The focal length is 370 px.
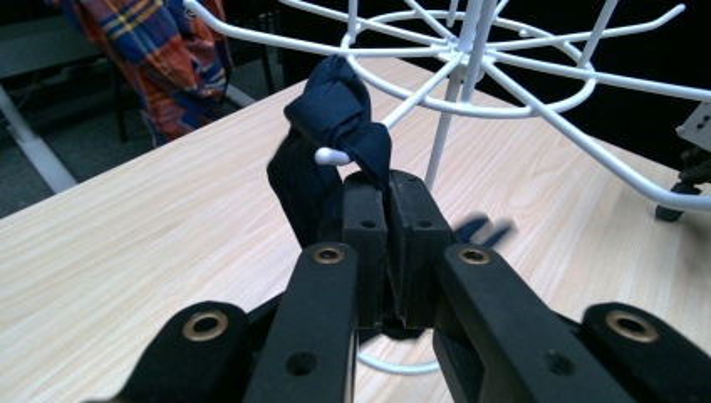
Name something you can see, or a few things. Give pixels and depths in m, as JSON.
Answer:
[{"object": "dark blue cloth", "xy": [336, 126], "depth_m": 0.105}]

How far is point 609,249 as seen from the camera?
0.352 meters

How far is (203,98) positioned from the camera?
3.099 ft

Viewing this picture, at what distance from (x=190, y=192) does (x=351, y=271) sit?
339 millimetres

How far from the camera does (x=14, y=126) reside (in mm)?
1375

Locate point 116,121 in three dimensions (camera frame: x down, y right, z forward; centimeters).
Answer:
(-34.9, -104.2, 157.3)

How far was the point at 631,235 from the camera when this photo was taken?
36.8cm

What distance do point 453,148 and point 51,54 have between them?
1642 mm

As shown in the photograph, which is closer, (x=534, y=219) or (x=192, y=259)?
(x=192, y=259)

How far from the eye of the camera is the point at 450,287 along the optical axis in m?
0.072

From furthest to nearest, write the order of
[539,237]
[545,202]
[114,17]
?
[114,17], [545,202], [539,237]

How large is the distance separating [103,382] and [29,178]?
1.514m

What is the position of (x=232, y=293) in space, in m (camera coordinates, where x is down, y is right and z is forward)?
(0.073, -0.098, 0.289)

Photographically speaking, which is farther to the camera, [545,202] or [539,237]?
[545,202]

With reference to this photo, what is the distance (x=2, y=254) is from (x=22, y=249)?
1.3 centimetres

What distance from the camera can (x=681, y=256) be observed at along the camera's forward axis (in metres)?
0.354

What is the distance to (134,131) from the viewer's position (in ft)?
5.026

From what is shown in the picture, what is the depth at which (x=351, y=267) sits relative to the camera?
0.071 m
